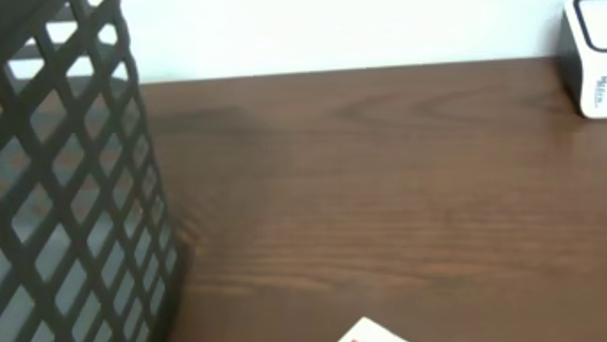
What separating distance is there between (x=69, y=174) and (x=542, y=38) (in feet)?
1.830

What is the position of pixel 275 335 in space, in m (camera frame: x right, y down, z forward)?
(-0.020, 0.116, 0.402)

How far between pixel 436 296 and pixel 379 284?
4.4cm

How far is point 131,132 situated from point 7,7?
127 mm

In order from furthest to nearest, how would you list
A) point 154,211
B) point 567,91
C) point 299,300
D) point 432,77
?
1. point 432,77
2. point 567,91
3. point 299,300
4. point 154,211

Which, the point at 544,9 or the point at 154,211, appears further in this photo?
the point at 544,9

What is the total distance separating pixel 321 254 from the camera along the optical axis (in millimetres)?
461

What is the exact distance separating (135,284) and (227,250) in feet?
0.464

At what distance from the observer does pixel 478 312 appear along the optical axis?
1.284 feet

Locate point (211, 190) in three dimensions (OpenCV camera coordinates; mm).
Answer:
(-83, 19, 548)

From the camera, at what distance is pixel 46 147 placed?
10.01 inches

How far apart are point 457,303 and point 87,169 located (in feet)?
0.854

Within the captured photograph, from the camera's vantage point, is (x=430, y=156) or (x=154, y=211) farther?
(x=430, y=156)

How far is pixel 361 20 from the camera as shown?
66.5 centimetres

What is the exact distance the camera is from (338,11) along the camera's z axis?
663 millimetres

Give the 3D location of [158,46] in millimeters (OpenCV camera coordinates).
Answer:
(-166, -143, 711)

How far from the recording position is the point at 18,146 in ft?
0.816

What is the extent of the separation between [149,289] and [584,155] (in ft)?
1.308

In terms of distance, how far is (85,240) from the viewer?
283 mm

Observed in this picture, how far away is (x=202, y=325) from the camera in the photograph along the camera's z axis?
16.51 inches

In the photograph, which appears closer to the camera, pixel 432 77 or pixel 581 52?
pixel 581 52

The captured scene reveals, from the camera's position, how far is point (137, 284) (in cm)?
34.6

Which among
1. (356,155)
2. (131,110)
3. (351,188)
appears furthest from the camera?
(356,155)
